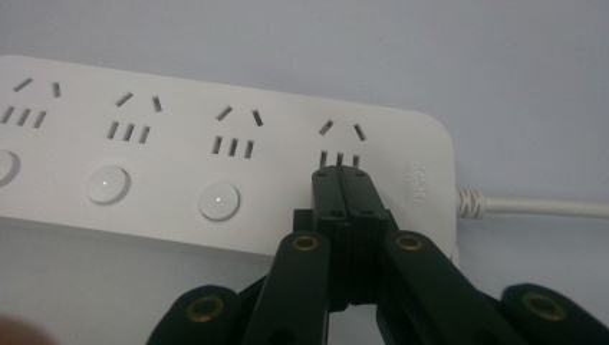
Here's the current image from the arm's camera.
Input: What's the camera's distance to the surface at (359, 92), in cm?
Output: The surface at (359, 92) sits about 16.9 cm away.
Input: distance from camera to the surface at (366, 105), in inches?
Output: 5.1 in.
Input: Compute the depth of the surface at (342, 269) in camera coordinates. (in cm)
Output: About 7.6 cm from the camera.
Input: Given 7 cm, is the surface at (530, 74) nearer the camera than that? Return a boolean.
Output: false
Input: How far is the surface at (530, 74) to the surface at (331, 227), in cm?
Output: I get 17.7 cm.
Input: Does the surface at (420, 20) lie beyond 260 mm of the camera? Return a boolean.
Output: false
